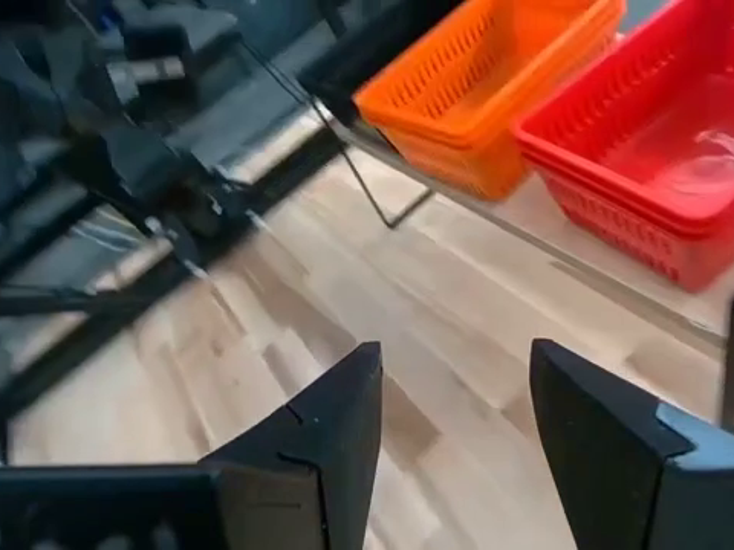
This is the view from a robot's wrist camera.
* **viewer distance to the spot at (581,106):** 0.26 m.
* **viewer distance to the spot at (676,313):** 0.22 m.
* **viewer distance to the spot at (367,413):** 0.08 m.
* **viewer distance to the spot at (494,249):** 0.51 m.
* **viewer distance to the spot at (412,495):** 0.39 m.
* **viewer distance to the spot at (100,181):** 1.02 m.
